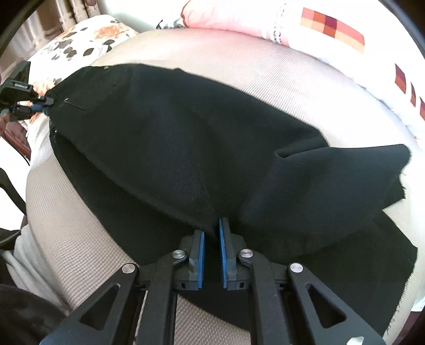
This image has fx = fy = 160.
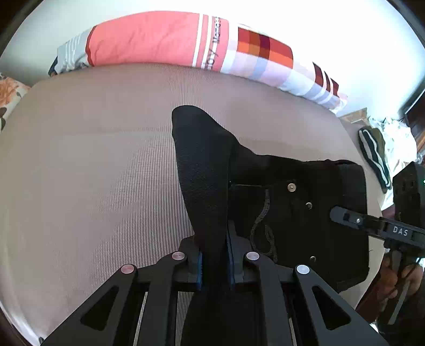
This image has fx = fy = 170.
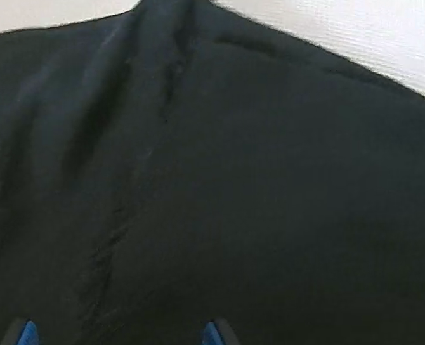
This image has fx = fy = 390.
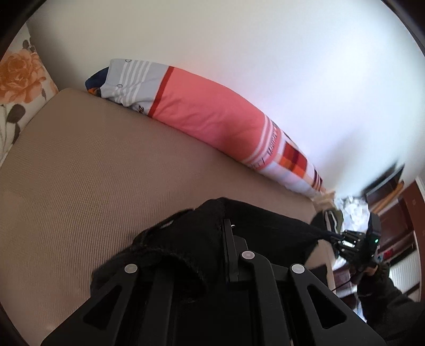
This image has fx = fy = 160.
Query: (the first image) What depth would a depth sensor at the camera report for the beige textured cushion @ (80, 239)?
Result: Roughly 13.5cm
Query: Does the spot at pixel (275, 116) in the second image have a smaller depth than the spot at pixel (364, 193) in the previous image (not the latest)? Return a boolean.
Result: False
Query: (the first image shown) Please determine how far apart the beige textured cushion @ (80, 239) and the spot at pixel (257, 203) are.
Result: Roughly 19.6cm
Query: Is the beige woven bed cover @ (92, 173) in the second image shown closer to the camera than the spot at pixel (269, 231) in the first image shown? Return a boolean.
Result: False
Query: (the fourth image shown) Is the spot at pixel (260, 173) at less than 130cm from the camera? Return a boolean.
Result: True
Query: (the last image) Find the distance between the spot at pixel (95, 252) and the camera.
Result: Roughly 15.8cm
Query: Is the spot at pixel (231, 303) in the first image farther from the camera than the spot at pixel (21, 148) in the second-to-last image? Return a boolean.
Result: False
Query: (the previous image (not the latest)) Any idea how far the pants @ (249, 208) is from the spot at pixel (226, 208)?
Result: Roughly 0.9cm
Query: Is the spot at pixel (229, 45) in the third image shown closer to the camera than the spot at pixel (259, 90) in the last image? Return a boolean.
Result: True
